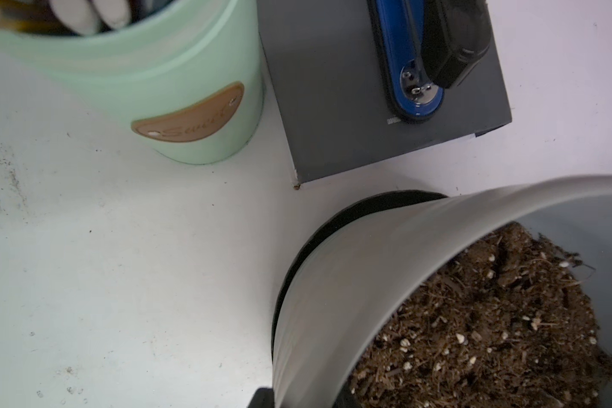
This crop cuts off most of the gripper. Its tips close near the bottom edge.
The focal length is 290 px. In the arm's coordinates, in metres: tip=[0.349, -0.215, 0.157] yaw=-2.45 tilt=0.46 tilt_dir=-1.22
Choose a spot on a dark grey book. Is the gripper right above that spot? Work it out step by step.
Dark grey book: pixel (334, 96)
Where the gripper would land: (276, 296)
Offset right in the image ≈ 0.038 m
Offset up in the image ≈ 0.139 m
Image right, in the arm's axes = (cos(yaw), sin(yaw)) = (cos(-2.45), sin(-2.45)) = (-0.770, -0.638)
Image up, in the arm's axes = (-sin(yaw), cos(yaw)) = (0.638, -0.770)
Move = offset right × image right + offset up × image up = 0.038 × (-0.770, -0.638) + 0.139 × (0.638, -0.770) = (0.059, -0.131) m
New position = tip + move = (0.349, -0.215) + (0.059, -0.131) = (0.408, -0.346) m
Distance to move = √(0.059² + (-0.131)²) = 0.144 m
Lined up (within 0.02 m)? 0.144 ≥ 0.02, so no
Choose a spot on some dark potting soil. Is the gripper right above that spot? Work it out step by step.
Dark potting soil: pixel (478, 362)
Where the gripper would land: (276, 296)
Offset right in the image ≈ 0.101 m
Offset up in the image ≈ -0.015 m
Image right, in the arm's axes = (cos(yaw), sin(yaw)) = (cos(-2.45), sin(-2.45)) = (-0.770, -0.638)
Image up, in the arm's axes = (-sin(yaw), cos(yaw)) = (0.638, -0.770)
Move = offset right × image right + offset up × image up = 0.101 × (-0.770, -0.638) + (-0.015) × (0.638, -0.770) = (-0.087, -0.053) m
New position = tip + move = (0.349, -0.215) + (-0.087, -0.053) = (0.262, -0.268) m
Distance to move = √((-0.087)² + (-0.053)²) = 0.102 m
Lined up (within 0.02 m)? 0.102 ≥ 0.02, so no
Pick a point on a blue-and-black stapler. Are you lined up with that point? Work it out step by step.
Blue-and-black stapler: pixel (410, 50)
Where the gripper would land: (276, 296)
Offset right in the image ≈ 0.086 m
Offset up in the image ≈ 0.164 m
Image right, in the arm's axes = (cos(yaw), sin(yaw)) = (cos(-2.45), sin(-2.45)) = (-0.770, -0.638)
Image up, in the arm's axes = (-sin(yaw), cos(yaw)) = (0.638, -0.770)
Move = offset right × image right + offset up × image up = 0.086 × (-0.770, -0.638) + 0.164 × (0.638, -0.770) = (0.038, -0.181) m
New position = tip + move = (0.349, -0.215) + (0.038, -0.181) = (0.387, -0.396) m
Distance to move = √(0.038² + (-0.181)²) = 0.185 m
Lined up (within 0.02 m)? 0.185 ≥ 0.02, so no
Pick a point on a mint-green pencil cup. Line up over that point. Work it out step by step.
Mint-green pencil cup: pixel (174, 86)
Where the gripper would land: (276, 296)
Offset right in the image ≈ -0.046 m
Offset up in the image ≈ 0.104 m
Image right, in the arm's axes = (cos(yaw), sin(yaw)) = (cos(-2.45), sin(-2.45)) = (-0.770, -0.638)
Image up, in the arm's axes = (-sin(yaw), cos(yaw)) = (0.638, -0.770)
Move = offset right × image right + offset up × image up = -0.046 × (-0.770, -0.638) + 0.104 × (0.638, -0.770) = (0.102, -0.051) m
New position = tip + move = (0.349, -0.215) + (0.102, -0.051) = (0.451, -0.266) m
Distance to move = √(0.102² + (-0.051)²) = 0.114 m
Lined up to begin with (within 0.02 m)? 0.114 ≥ 0.02, so no
